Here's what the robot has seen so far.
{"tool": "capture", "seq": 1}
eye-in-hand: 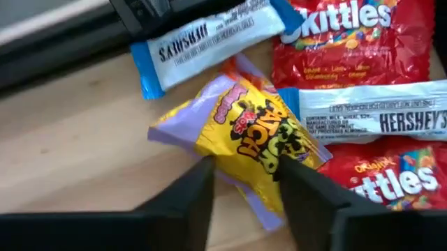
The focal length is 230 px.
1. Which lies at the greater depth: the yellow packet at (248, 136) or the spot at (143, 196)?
The spot at (143, 196).
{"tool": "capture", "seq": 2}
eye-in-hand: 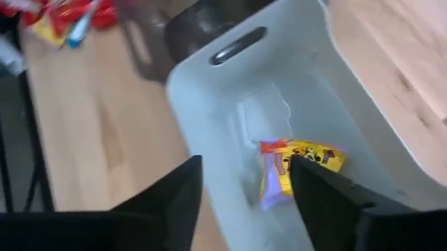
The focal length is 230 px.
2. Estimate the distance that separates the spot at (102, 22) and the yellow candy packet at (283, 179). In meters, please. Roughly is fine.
0.34 m.
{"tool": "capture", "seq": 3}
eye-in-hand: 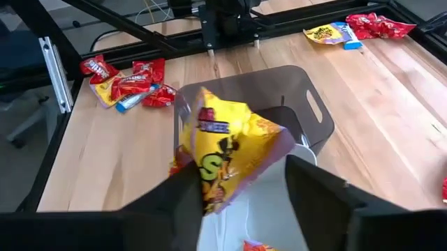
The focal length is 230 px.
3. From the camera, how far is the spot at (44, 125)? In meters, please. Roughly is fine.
1.64 m.
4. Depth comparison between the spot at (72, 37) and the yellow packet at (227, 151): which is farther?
The spot at (72, 37).
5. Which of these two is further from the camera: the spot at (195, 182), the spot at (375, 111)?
The spot at (375, 111).
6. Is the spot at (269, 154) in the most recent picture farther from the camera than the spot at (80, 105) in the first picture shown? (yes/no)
No.
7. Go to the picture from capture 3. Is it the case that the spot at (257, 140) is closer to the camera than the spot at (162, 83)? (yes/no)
Yes.
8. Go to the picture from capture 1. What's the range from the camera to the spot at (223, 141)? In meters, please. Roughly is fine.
0.10 m.
